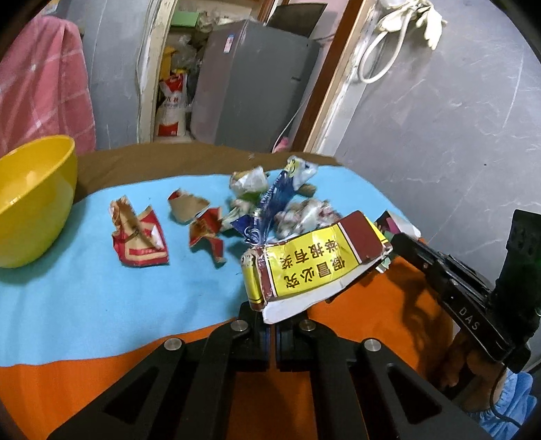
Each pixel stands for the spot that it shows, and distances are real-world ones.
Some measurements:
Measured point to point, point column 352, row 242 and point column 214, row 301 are 9.4 centimetres apart.
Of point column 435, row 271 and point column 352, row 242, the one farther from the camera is point column 435, row 271.
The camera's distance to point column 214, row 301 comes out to 12.8 centimetres.
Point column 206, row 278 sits 14.0 centimetres from the camera.
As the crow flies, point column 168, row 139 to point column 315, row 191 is 142.9 centimetres.
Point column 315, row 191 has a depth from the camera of 24.9 centimetres.
